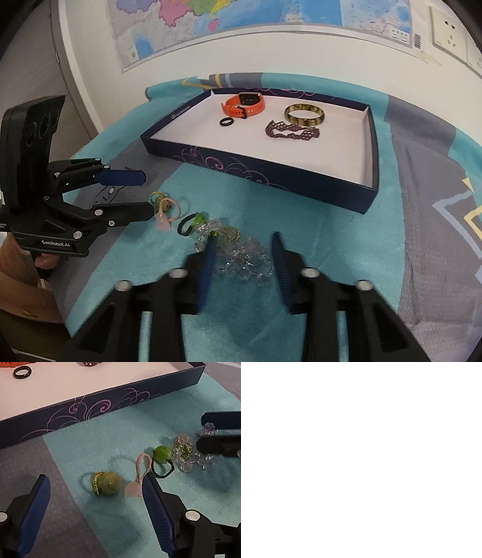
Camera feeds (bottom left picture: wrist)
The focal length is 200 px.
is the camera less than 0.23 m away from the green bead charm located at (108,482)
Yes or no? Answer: yes
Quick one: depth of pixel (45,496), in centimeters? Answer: ~11.0 cm
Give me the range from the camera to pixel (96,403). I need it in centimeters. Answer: ~16.3 cm
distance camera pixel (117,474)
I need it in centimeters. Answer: ~15.2 cm
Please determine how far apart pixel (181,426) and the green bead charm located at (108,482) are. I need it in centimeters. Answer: ~10.2 cm
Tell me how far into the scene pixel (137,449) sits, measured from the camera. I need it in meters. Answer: ~0.169 m
